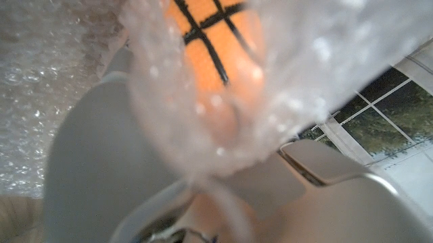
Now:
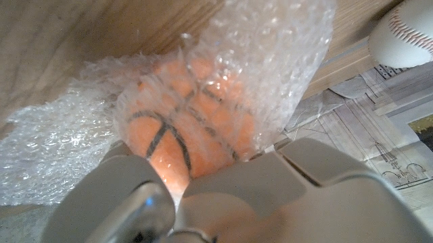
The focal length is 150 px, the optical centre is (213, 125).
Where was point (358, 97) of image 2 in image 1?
out of view
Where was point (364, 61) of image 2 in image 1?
out of view
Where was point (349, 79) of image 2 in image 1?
out of view
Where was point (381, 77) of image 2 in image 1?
out of view
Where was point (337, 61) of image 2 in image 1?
out of view
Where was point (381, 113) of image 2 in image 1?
out of view
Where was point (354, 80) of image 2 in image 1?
out of view
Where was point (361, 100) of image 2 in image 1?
out of view
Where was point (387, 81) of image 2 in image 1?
out of view
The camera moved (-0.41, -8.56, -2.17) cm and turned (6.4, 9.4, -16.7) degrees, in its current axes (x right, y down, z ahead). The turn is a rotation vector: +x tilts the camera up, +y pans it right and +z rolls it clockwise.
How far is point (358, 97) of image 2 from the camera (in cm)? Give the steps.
Match in image 1: out of view, so can't triangulate
Estimated depth: about 45.3 cm
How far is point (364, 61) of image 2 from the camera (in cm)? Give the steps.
Match in image 1: out of view, so can't triangulate
Estimated depth: about 34.9 cm
